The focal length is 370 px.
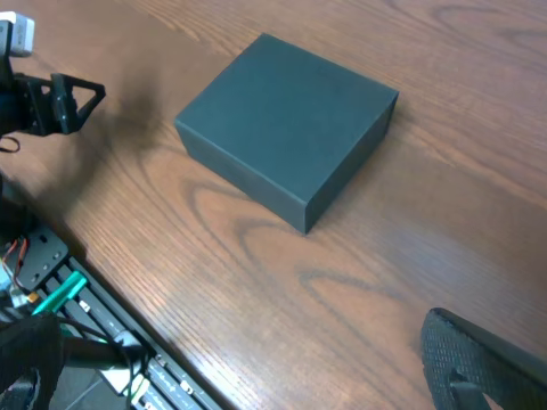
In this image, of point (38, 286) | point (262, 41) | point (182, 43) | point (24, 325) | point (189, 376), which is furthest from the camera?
point (182, 43)

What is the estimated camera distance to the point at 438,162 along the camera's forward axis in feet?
1.60

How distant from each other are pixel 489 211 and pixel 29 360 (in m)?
0.49

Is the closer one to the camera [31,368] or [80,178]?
[31,368]

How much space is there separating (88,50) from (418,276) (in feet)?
2.15

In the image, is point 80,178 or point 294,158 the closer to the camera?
point 294,158

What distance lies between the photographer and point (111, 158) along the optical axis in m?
0.54

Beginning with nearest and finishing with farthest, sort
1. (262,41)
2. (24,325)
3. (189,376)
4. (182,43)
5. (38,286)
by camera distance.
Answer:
(24,325) → (189,376) → (38,286) → (262,41) → (182,43)

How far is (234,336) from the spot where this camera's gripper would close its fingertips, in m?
0.34

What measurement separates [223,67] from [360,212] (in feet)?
1.06

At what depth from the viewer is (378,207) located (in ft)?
1.53

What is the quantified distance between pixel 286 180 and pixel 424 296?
19.6cm

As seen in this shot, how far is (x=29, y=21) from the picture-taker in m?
0.38

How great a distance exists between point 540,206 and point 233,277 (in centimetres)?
36.4

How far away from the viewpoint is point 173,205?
493 mm

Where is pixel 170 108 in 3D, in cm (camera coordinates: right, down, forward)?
(-16.3, -15.2, 56.7)

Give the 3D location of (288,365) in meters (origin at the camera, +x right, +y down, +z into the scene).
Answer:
(0.015, 0.171, 0.398)

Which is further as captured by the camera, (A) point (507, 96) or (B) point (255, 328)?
(A) point (507, 96)

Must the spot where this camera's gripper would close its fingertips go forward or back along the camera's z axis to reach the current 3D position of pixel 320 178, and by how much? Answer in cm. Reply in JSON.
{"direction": "forward", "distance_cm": 30.1}

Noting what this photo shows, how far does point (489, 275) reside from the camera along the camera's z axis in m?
0.42

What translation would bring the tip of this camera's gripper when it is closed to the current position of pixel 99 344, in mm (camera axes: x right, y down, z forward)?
(-157, 100, 244)

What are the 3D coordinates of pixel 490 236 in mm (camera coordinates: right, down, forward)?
(243, 35, 442)

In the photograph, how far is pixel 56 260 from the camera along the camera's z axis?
0.44 metres

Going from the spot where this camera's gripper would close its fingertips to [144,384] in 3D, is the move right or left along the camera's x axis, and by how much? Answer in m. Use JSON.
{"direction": "left", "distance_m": 0.128}

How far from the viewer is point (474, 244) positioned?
1.443 feet

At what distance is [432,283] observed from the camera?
1.394ft

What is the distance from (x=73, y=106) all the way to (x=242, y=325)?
31.6cm
